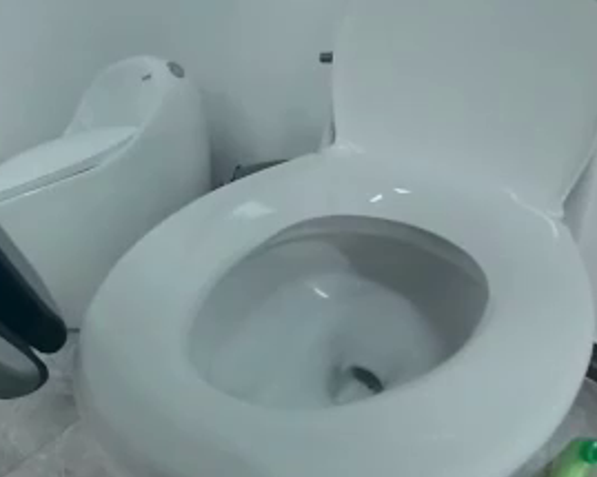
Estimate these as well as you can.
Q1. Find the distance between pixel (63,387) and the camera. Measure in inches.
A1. 23.7 inches

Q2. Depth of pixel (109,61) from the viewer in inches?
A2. 51.0 inches

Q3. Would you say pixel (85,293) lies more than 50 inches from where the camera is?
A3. No

